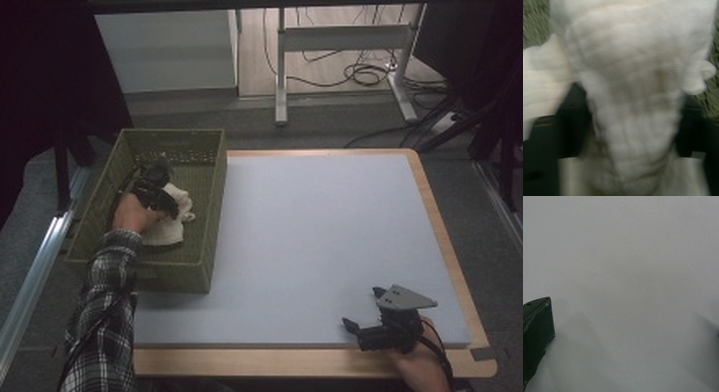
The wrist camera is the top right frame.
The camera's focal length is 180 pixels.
camera range to the point at [574, 126]	79 mm
more distant: the point at [710, 110] or the point at [551, 122]	the point at [710, 110]
d(the point at [551, 122], the point at [710, 110])	110 mm
the point at [574, 126] → the point at [627, 184] length	46 mm
the point at [718, 14] / the point at [547, 145] distance	136 mm
the point at [536, 37] z-depth	117 mm
the point at [718, 14] distance to camera	125 mm
distance camera to the point at [547, 145]	62 mm
